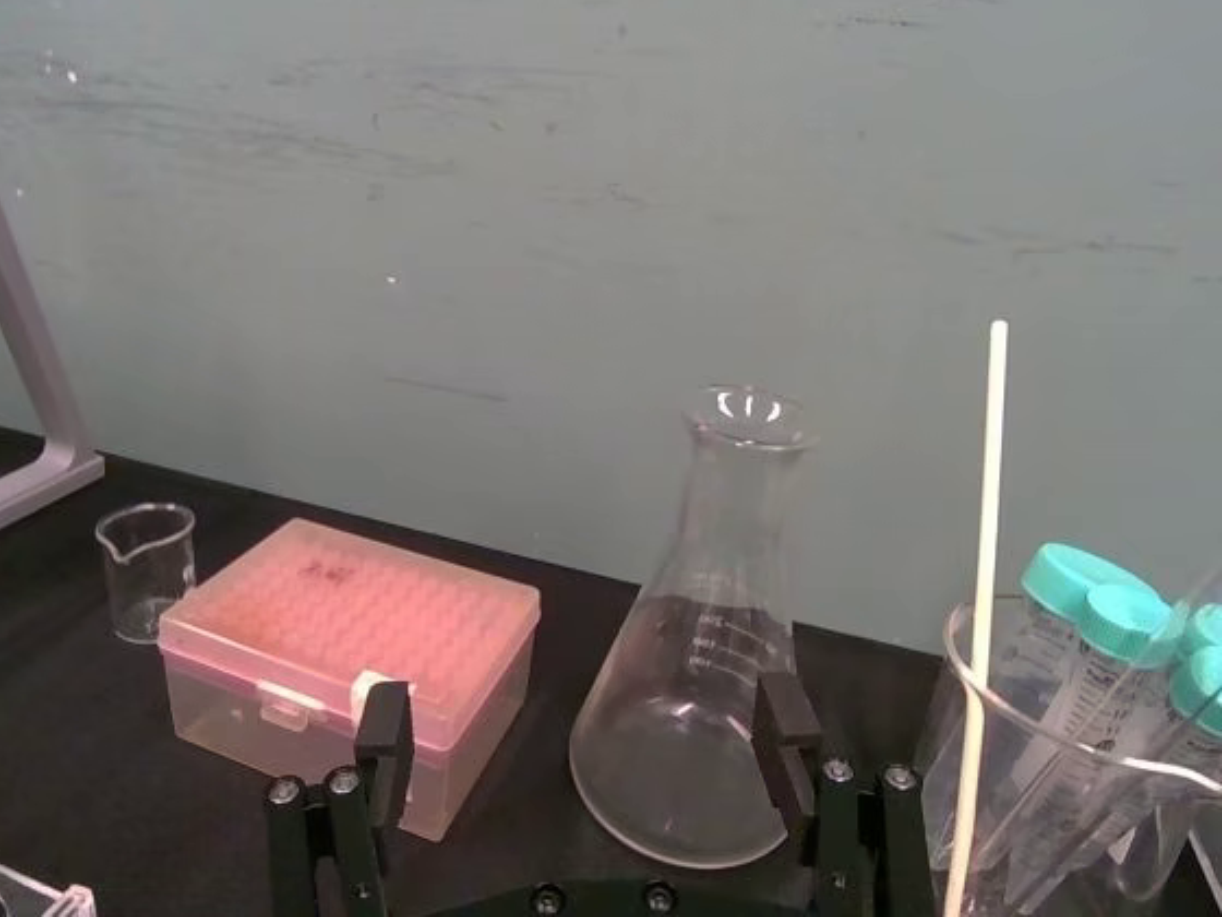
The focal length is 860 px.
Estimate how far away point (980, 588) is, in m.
0.27
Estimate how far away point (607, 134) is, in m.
0.62
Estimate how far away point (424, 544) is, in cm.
45.4
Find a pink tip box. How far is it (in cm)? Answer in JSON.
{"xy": [321, 612], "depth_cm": 31.7}
